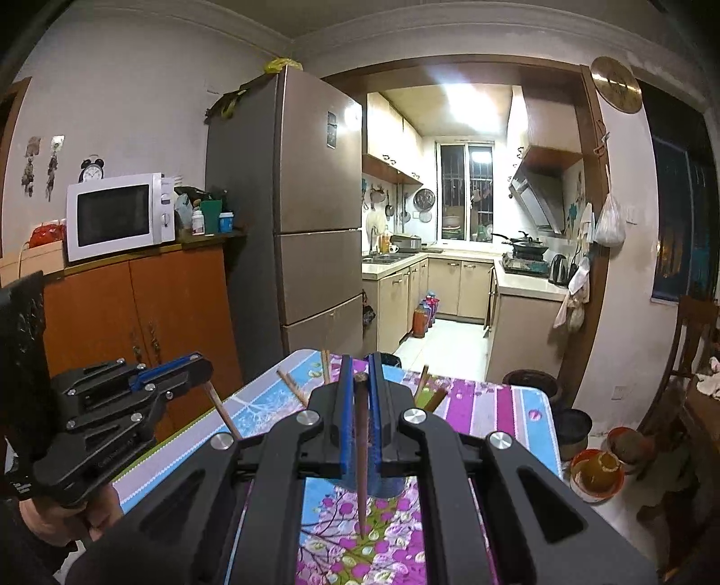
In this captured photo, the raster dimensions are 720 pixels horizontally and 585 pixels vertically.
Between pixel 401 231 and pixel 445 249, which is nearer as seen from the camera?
pixel 445 249

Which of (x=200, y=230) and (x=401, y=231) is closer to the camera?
(x=200, y=230)

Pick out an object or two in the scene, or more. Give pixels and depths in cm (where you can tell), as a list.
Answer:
- microwave [116, 216]
- orange cabinet [134, 306]: 67.1 cm
- fridge [287, 216]: 93.9 cm

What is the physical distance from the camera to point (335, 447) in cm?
6.7

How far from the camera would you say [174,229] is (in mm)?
822

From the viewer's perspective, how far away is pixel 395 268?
2137mm

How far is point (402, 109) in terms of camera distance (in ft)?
7.45

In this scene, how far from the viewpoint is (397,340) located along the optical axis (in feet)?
7.84

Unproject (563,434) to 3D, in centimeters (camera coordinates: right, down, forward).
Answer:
(105.1, 71.4, 102.0)

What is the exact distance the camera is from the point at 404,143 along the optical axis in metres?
2.53

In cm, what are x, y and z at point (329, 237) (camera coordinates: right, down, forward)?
(-13.8, -25.7, 115.8)

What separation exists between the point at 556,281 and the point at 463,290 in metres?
1.46

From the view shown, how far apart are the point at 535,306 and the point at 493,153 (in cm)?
248.3

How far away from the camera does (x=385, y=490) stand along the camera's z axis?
355 mm

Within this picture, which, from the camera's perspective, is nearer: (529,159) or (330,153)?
(330,153)

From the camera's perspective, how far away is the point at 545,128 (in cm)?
112.5

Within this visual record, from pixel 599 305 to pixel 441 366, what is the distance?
4.555 feet

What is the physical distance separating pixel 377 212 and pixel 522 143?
1.82 m
